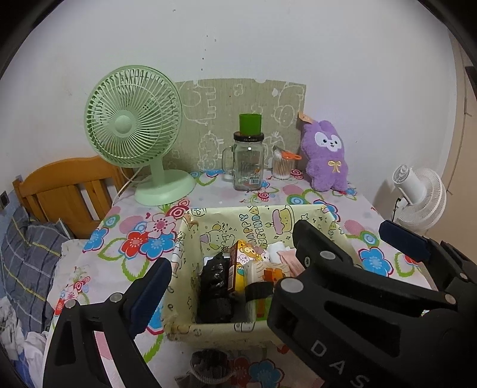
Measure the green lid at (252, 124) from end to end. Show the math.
Physical size ≈ 4.9 cm
Edges: (239, 124), (261, 124)
Size in pixels = 261 - 239 = 22 px
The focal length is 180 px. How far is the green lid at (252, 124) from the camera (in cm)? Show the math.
Distance = focal length × physical size / size in pixels = 180 × 4.9 / 22 = 40.1 cm
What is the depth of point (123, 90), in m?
0.224
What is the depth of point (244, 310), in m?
0.183
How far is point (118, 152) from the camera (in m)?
0.289
